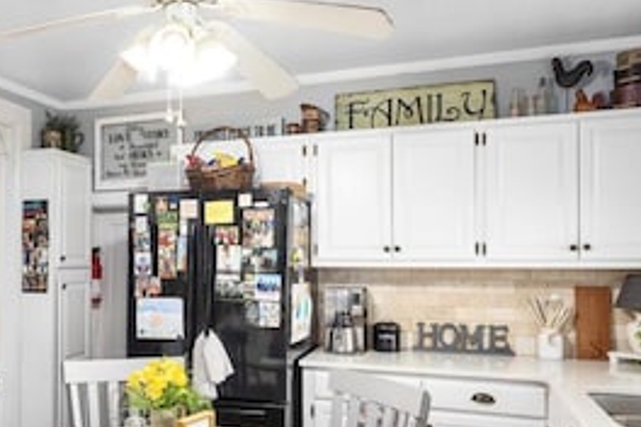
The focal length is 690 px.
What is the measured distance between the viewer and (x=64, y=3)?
2.84 metres

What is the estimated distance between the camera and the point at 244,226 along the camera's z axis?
343cm

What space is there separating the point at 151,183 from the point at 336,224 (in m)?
1.10

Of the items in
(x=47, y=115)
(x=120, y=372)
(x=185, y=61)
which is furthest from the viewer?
(x=47, y=115)

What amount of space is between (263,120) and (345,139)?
25.7 inches

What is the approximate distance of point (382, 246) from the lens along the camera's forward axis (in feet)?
12.6

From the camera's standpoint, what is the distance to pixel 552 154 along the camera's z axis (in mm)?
3746

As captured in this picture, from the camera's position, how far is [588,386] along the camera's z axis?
3.10m

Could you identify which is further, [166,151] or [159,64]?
[166,151]

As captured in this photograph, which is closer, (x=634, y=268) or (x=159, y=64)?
(x=159, y=64)

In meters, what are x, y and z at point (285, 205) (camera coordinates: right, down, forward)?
(-0.20, -0.04, 3.41)

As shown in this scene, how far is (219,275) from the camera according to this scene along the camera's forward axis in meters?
3.42

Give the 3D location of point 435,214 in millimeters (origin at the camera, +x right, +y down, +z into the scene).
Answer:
(551, 17, 3825)

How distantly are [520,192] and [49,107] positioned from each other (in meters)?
2.91

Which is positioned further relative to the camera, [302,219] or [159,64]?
[302,219]

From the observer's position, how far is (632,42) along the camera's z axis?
156 inches

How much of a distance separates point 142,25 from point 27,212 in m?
1.52

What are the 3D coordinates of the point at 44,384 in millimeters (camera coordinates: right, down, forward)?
(-1670, 1040, 3891)

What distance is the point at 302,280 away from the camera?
3.68 metres

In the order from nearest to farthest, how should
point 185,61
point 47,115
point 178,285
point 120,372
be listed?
point 185,61 < point 120,372 < point 178,285 < point 47,115

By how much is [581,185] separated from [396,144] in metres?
0.88

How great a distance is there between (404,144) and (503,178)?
1.68 ft

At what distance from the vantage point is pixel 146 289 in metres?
3.46
